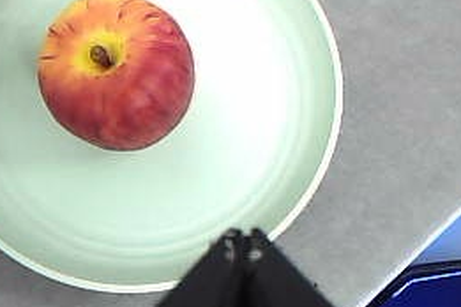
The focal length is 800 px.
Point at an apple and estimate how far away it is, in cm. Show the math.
Position in the image: (113, 59)
Opposite edges: (47, 35), (187, 106)
Apparent size = √((187 - 47)² + (106 - 35)²) = 157 px
True size ≈ 7.1 cm
Distance = focal length × true size / apparent size = 800 × 7.1 / 157 = 36.2 cm
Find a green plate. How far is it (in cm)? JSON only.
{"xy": [98, 217], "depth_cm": 38.5}
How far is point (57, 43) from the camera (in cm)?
35.1
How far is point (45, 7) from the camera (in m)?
0.417
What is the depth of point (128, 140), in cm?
35.9
